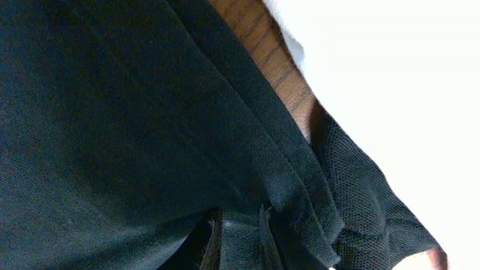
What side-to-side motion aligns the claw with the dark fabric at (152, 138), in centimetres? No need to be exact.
Left by 3 centimetres.
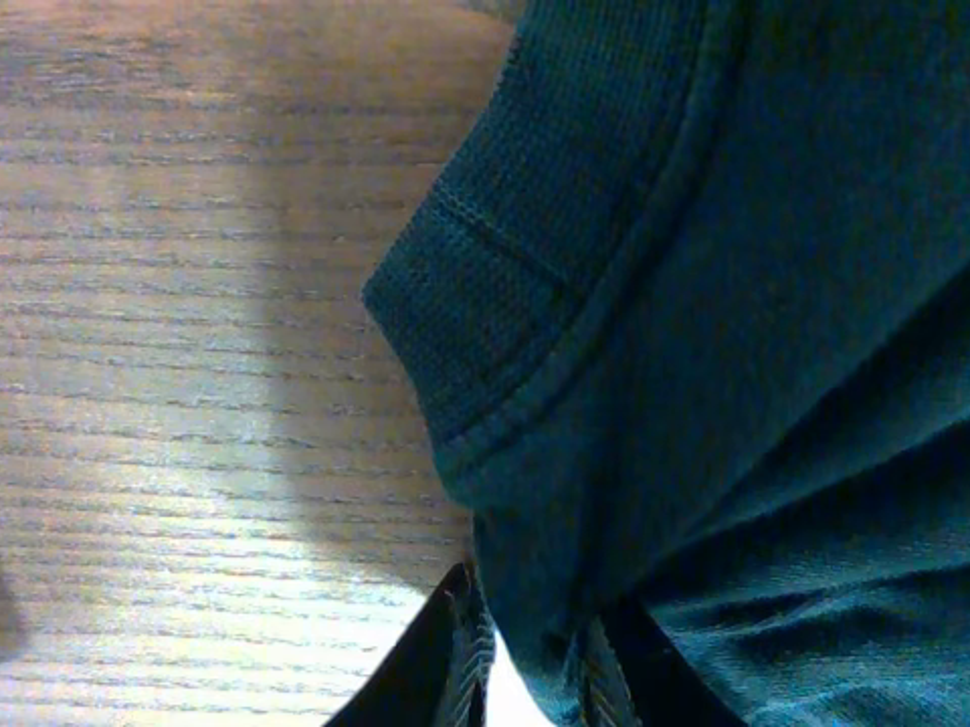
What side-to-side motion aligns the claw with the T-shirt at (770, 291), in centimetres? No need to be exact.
Right by 3 centimetres.
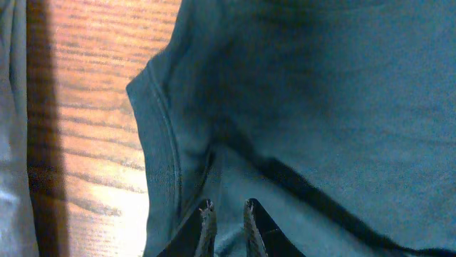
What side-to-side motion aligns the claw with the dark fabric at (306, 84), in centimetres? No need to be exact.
Right by 5 centimetres.
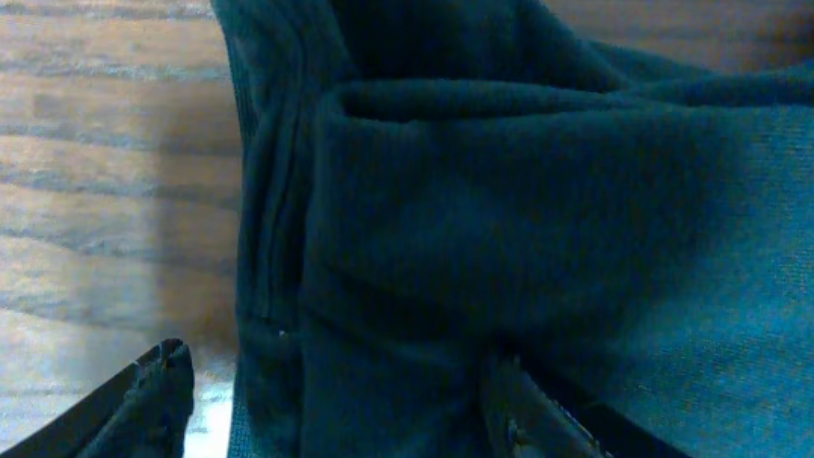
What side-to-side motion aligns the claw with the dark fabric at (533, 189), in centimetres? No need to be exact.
Right by 4 centimetres.
